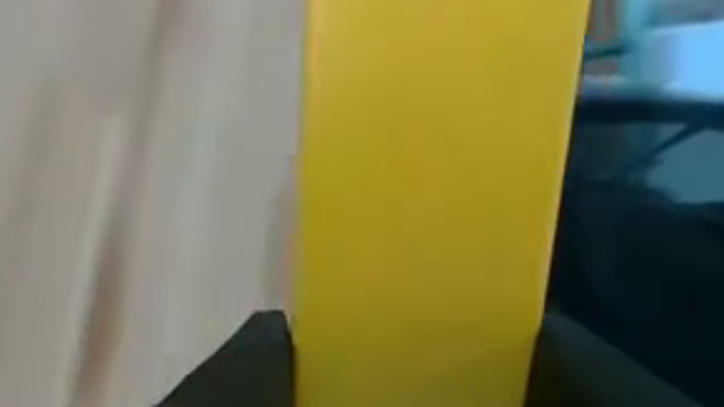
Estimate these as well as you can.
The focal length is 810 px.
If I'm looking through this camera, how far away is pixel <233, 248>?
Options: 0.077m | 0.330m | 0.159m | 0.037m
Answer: 0.330m
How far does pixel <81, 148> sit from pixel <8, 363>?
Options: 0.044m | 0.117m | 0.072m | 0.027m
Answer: 0.072m
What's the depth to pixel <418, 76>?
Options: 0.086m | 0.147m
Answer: 0.086m
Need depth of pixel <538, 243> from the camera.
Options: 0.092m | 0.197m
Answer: 0.092m
